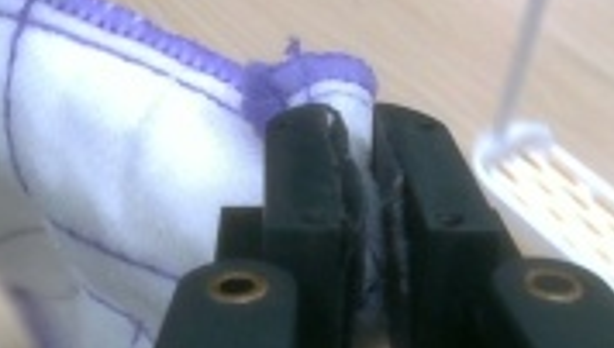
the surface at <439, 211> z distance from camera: 7.9 centimetres
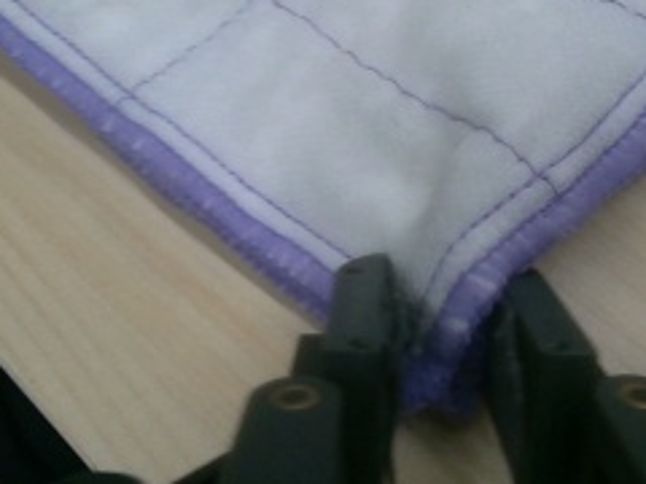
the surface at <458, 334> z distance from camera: 8.5 centimetres
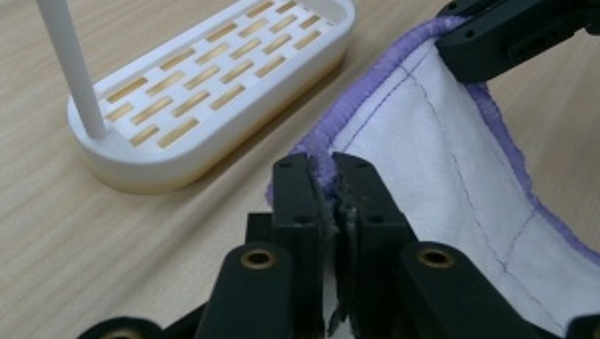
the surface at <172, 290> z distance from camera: 16.7 centimetres
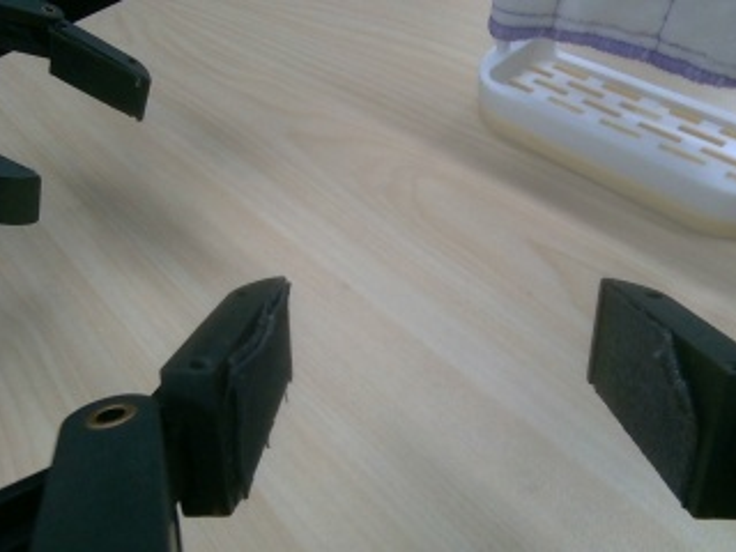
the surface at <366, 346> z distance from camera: 20.2 centimetres
